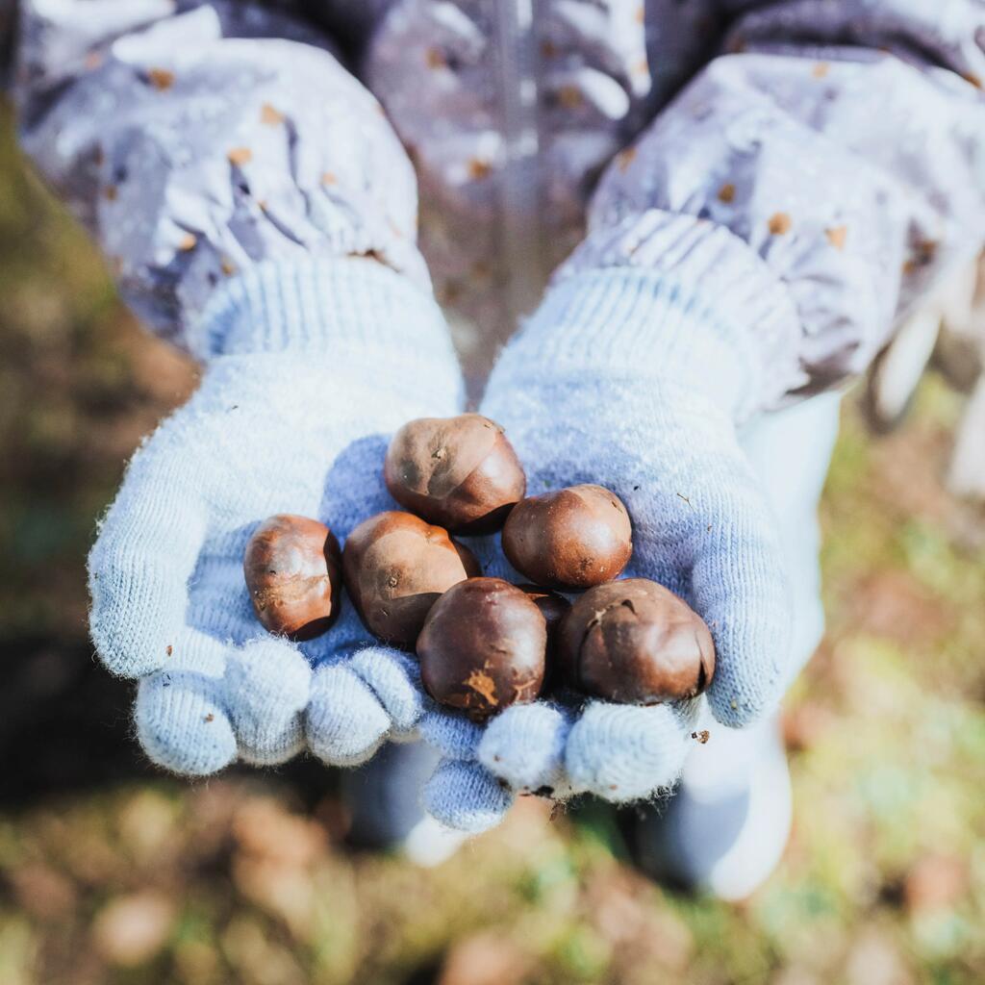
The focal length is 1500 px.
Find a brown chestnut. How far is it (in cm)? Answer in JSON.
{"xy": [637, 645], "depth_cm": 30.1}
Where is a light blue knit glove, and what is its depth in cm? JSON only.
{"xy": [683, 499], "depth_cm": 33.0}
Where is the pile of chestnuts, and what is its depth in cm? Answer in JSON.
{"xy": [472, 607], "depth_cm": 31.3}
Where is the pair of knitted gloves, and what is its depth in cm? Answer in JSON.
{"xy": [321, 460], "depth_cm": 35.6}
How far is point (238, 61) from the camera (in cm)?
38.1
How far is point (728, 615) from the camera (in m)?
0.310
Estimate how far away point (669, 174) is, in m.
0.364
